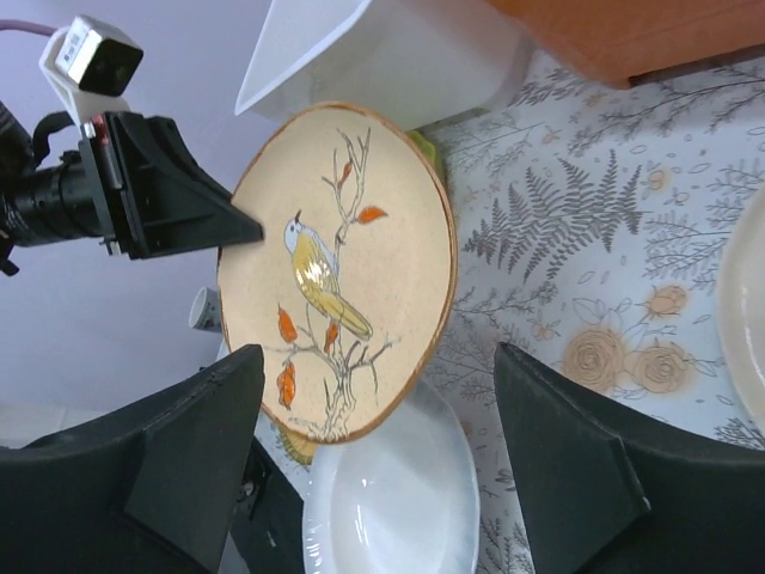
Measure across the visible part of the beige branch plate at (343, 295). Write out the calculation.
True size ≈ 19.0 cm
Opposite edges: (302, 435), (371, 112)
Apparent size = √((371 − 302)² + (435 − 112)²) = 330 px
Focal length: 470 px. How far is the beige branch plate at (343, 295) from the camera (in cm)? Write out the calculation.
Depth = focal length × true size / apparent size = 470 × 19.0 / 330 = 27.1 cm
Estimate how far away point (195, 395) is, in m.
0.098
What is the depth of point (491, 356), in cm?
36.0
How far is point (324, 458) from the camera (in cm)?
42.6
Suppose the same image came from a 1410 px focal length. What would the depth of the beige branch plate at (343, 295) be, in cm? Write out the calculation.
Depth = focal length × true size / apparent size = 1410 × 19.0 / 330 = 81.2 cm
